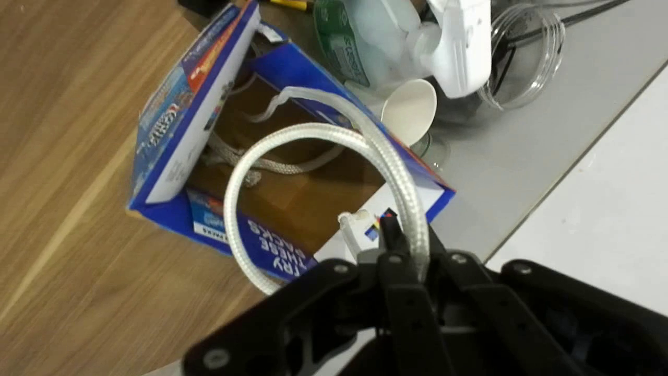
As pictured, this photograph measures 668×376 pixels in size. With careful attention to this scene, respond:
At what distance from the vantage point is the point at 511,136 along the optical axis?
541mm

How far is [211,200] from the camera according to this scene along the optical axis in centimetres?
36.8

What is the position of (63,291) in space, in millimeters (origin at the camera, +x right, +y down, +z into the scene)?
(-361, 135, 509)

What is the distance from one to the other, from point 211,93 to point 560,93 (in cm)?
47.7

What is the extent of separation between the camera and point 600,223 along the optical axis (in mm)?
418

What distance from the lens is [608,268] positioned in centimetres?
39.5

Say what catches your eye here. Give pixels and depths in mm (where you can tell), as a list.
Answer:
- blue box (162, 122)
- spray bottle (378, 36): 381 mm
- wooden counter (78, 219): 474 mm
- paper cup (409, 112): 505 mm
- white rope (402, 180)

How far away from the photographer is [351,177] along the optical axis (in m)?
0.517

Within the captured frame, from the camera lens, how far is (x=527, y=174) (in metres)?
0.499

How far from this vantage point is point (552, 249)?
0.437 meters

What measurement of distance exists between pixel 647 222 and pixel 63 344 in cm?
74.6

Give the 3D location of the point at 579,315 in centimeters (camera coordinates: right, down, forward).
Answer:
(6.5, 3.4, 10.3)

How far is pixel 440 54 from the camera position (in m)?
0.316

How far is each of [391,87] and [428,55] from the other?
0.103m

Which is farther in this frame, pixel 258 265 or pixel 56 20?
pixel 56 20

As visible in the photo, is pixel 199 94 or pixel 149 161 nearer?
pixel 199 94

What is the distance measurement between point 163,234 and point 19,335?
0.225m

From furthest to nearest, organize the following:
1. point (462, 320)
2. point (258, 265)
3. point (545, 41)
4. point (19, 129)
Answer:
1. point (545, 41)
2. point (19, 129)
3. point (258, 265)
4. point (462, 320)
